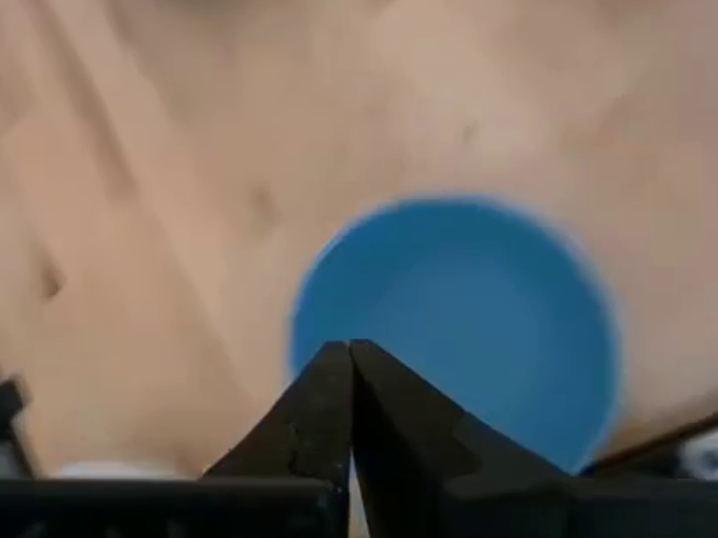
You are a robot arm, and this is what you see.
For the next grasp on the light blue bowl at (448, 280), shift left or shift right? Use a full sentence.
Aligning the TCP with the light blue bowl at (448, 280) requires a shift to the right.
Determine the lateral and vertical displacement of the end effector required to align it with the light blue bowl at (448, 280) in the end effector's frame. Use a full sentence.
The sideways and vertical offset from the gripper's axis to the light blue bowl at (448, 280) is 3.0 inches to the right and 2.4 inches down.
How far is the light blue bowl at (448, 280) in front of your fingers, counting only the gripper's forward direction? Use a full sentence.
The gripper's remaining advance to be level with the light blue bowl at (448, 280) is 7.6 inches.
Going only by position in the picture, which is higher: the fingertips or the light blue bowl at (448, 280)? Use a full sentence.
In the picture, the light blue bowl at (448, 280) appears higher than the fingertips.
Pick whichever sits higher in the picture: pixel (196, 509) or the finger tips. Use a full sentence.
The finger tips are higher in the picture.
